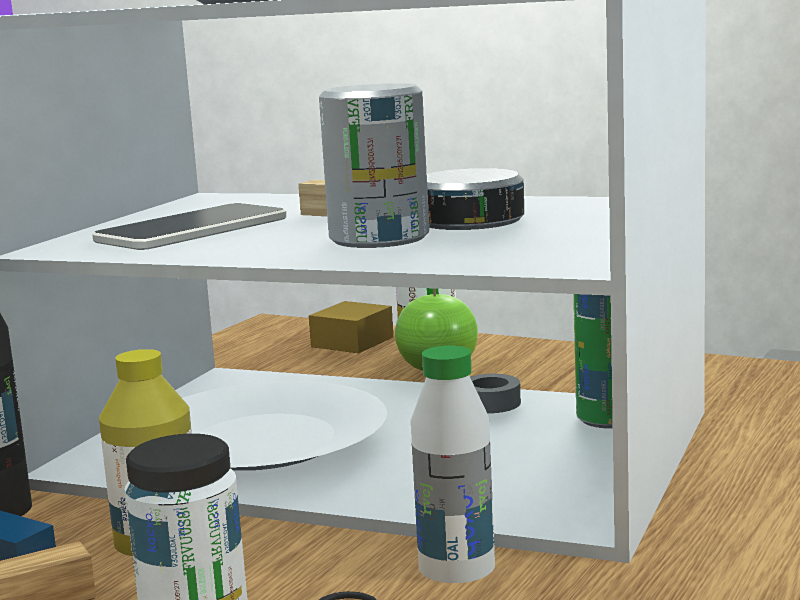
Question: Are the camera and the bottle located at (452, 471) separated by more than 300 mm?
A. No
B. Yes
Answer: B

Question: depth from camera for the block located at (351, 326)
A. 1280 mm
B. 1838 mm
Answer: A

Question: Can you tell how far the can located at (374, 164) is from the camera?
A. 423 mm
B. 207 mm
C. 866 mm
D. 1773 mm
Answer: C

